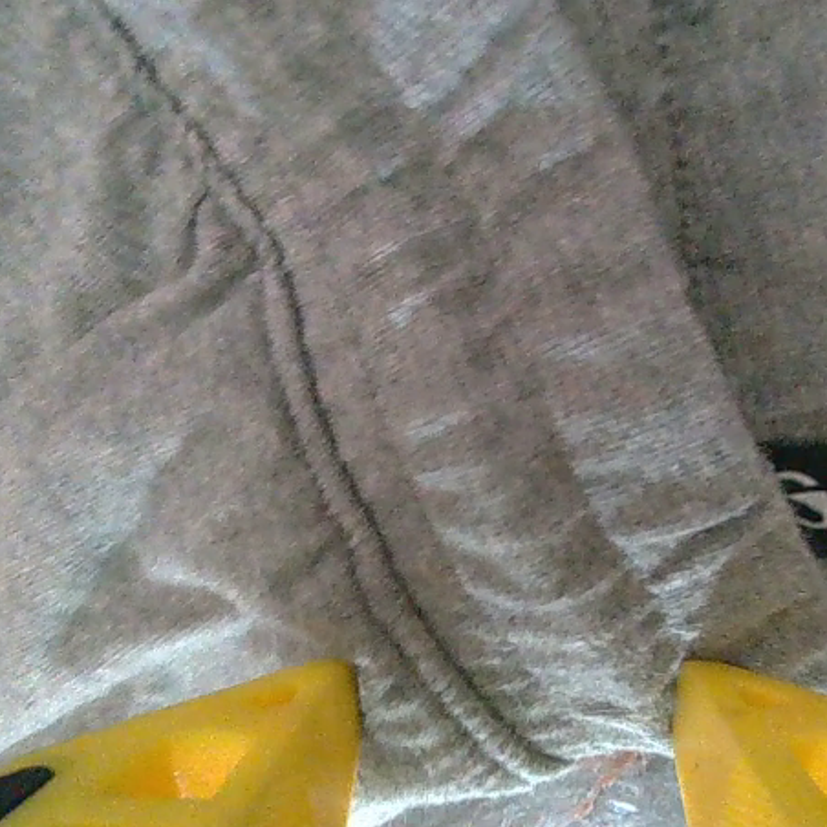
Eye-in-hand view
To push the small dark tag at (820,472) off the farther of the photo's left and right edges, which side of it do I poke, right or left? right
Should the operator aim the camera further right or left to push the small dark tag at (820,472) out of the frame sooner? left
